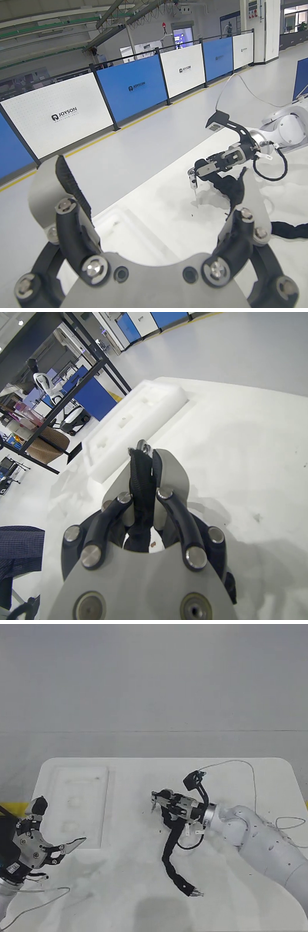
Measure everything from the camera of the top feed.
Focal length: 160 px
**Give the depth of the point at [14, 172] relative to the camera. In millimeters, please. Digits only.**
2397

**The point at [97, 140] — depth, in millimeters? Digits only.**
3000

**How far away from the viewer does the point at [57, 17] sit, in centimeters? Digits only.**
476.8

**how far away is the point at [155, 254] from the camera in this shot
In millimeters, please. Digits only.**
367

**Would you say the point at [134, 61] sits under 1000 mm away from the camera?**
No.

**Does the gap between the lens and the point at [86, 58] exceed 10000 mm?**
No.

